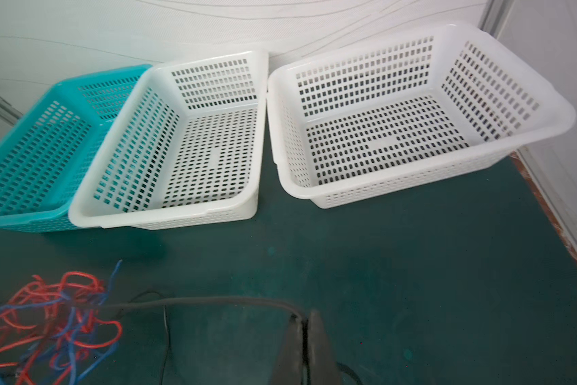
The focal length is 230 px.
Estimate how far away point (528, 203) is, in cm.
31.3
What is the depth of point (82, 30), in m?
0.47
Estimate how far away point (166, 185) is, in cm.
43.5
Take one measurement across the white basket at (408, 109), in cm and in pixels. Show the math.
Actual span ≈ 34.6 cm
Edge pixels: (271, 143), (540, 76)
Span in pixels = √((540 - 271)² + (143 - 76)²) = 277 px
